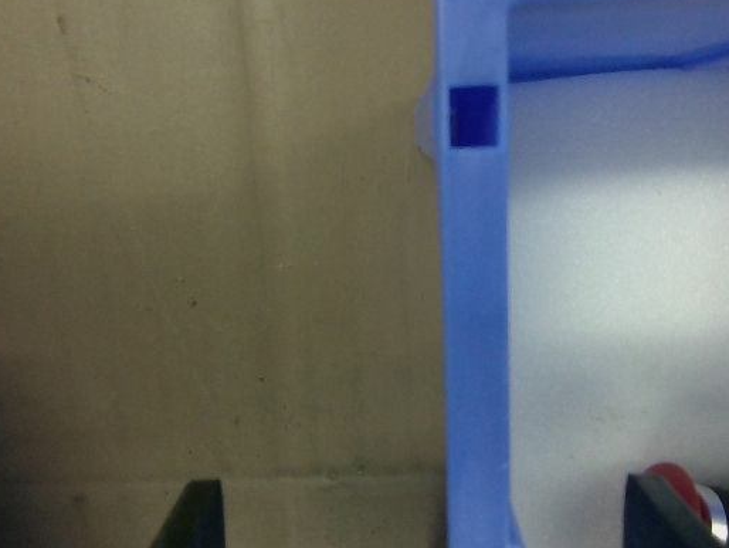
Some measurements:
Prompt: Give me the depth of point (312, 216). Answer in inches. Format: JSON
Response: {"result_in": 9.9}

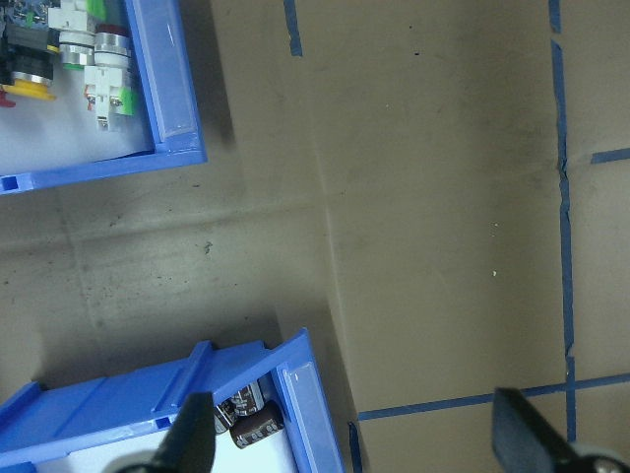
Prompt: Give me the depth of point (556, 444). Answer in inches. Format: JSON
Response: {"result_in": 4.4}

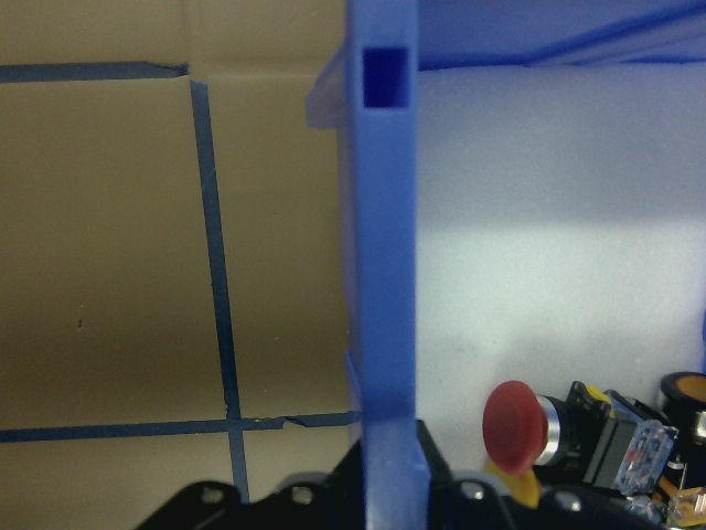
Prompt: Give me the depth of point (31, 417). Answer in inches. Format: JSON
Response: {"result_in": 14.0}

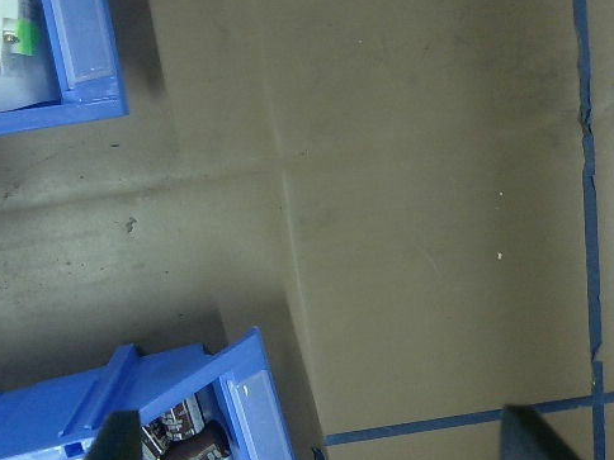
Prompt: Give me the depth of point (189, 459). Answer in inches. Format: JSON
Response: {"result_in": 17.0}

